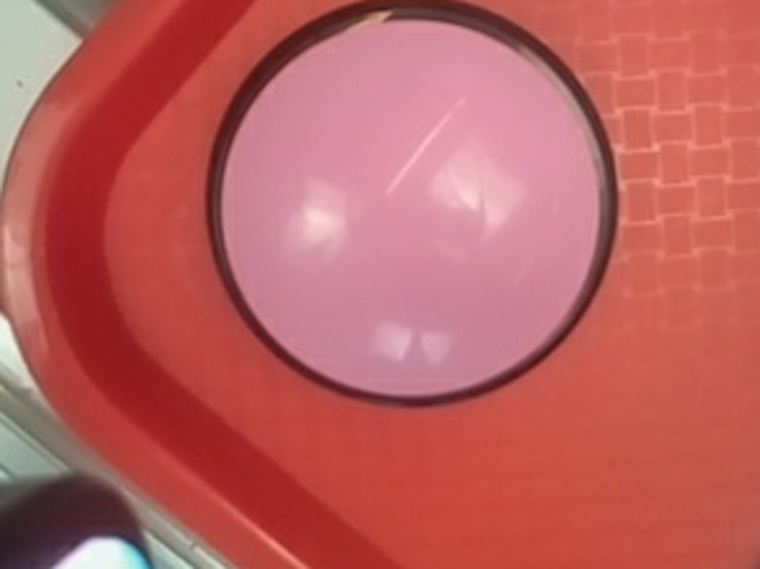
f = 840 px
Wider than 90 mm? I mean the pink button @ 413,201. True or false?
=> False
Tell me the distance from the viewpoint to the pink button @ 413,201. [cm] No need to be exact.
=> 15 cm
